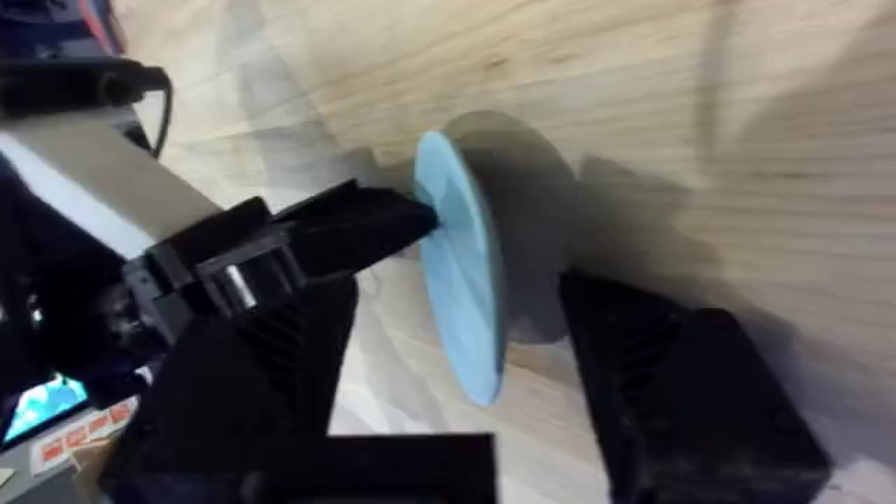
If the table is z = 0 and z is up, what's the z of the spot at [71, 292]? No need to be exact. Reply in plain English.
Relative to the table, the height of the spot at [71, 292] is 0.15 metres.
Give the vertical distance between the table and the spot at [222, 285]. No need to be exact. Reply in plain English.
Relative to the table, the height of the spot at [222, 285] is 0.10 metres.
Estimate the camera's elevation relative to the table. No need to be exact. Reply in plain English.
The camera is 0.14 metres above the table.
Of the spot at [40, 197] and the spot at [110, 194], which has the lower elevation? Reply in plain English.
The one that's lower is the spot at [110, 194].
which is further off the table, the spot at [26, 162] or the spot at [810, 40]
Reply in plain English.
Of the spot at [26, 162] and the spot at [810, 40], the spot at [26, 162] is higher.
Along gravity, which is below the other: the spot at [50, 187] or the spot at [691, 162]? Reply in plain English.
The one that's lower is the spot at [691, 162].
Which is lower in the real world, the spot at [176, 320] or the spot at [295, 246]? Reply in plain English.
Of the spot at [176, 320] and the spot at [295, 246], the spot at [295, 246] is lower.
